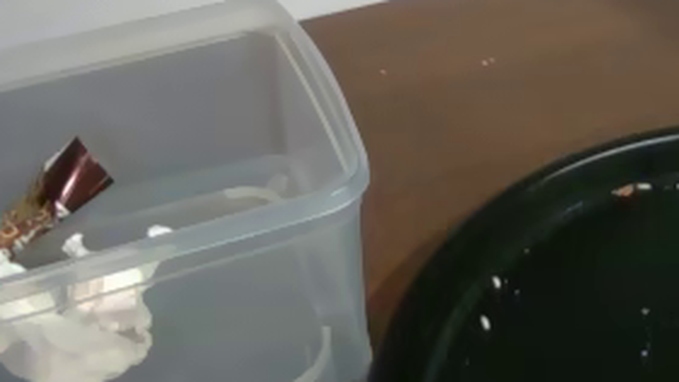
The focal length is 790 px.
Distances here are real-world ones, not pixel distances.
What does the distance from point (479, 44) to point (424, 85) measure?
0.067m

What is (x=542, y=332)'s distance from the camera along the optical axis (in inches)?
12.81

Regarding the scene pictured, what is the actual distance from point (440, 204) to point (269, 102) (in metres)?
0.105

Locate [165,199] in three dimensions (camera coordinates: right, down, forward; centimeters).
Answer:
(-9.4, 0.4, 43.4)

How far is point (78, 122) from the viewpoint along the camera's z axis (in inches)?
15.74

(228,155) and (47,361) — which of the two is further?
(228,155)

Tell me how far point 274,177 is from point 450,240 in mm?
124

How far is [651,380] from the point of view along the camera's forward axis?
29.9 cm

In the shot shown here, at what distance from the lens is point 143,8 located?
1.980 ft

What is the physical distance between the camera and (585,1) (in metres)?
0.597

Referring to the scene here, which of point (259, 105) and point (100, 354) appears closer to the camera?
point (100, 354)

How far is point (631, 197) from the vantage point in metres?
0.381

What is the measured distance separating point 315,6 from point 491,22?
0.484 feet

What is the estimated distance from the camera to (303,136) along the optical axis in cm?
36.2

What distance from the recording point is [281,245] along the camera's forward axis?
9.96 inches

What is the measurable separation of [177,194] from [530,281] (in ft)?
0.647

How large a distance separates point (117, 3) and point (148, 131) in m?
0.227

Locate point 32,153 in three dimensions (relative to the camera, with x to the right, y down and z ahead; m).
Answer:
(-0.156, -0.020, 0.405)

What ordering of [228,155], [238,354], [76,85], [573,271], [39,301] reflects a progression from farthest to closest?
[228,155], [76,85], [573,271], [238,354], [39,301]

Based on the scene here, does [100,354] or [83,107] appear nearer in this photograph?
[100,354]

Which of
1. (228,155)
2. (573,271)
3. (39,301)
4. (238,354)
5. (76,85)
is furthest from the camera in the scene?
(228,155)

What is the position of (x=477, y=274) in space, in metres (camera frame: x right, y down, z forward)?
(0.060, 0.036, 0.345)

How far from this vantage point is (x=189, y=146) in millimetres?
424
